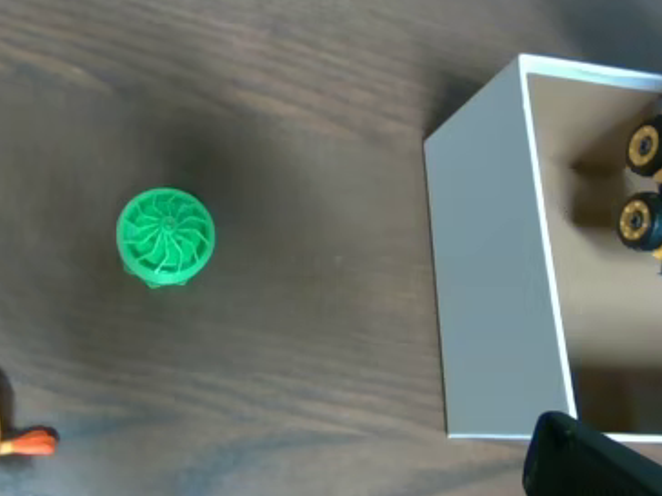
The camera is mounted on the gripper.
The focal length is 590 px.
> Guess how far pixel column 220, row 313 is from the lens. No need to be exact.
32 cm
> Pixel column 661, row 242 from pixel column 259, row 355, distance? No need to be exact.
21 cm
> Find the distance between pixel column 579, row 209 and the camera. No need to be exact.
43 cm
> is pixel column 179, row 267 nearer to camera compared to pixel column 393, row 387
yes
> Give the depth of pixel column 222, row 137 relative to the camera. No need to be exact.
36 cm
